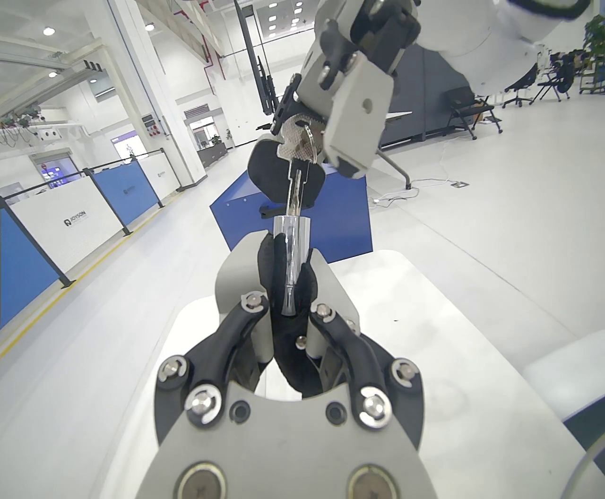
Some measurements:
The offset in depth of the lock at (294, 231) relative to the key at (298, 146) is -0.04 metres.
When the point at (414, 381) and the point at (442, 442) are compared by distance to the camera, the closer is the point at (414, 381).
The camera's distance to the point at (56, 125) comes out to 4.33 metres.
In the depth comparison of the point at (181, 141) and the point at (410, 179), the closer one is the point at (410, 179).
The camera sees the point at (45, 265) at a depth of 2.53 metres.
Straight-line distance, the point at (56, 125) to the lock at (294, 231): 7.01 metres.
